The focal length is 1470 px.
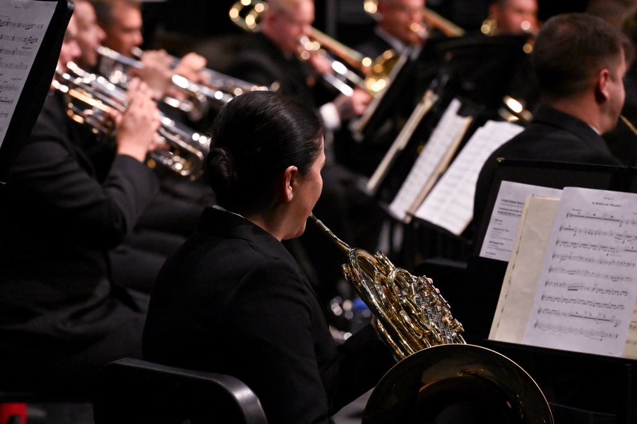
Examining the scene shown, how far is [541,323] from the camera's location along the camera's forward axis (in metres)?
3.35

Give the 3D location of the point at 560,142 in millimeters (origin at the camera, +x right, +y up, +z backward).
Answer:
(729, 209, -4434)

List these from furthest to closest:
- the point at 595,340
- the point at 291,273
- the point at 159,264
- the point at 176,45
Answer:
the point at 176,45
the point at 159,264
the point at 595,340
the point at 291,273

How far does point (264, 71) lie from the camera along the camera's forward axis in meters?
8.95

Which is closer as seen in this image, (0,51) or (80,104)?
(0,51)

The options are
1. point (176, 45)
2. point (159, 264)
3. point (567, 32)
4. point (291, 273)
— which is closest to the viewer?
point (291, 273)

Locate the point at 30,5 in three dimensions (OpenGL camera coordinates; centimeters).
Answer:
(-63, 45, -322)

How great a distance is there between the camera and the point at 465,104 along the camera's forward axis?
5695 mm

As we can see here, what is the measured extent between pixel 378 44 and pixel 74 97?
5.65m

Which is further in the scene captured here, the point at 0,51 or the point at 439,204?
the point at 439,204

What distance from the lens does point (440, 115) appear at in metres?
6.34

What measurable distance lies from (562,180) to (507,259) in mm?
276

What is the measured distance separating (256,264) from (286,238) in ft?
1.79

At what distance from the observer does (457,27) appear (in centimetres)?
1245

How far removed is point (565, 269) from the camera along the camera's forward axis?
3350 mm

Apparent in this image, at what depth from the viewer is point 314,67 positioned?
984 cm

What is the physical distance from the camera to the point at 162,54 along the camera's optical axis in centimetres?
613

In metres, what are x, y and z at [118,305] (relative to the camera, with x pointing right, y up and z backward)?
(-0.58, -0.27, -4.30)

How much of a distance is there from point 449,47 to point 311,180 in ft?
14.5

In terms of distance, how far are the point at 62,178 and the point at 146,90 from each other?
112 centimetres

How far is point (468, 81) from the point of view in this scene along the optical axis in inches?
293

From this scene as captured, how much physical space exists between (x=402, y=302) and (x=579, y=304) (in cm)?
40
